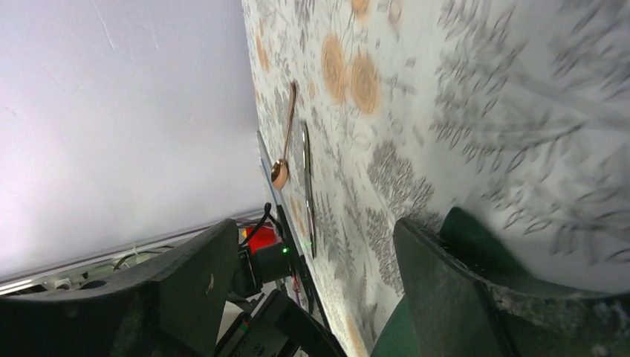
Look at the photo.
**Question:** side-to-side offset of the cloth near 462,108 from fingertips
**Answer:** 4.4 centimeters right

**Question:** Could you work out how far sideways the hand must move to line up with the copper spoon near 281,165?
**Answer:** 5.0 centimeters left

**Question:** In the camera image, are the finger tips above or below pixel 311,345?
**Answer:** above

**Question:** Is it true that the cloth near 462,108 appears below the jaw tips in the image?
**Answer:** nope

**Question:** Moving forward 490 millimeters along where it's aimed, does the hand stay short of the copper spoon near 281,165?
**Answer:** nope

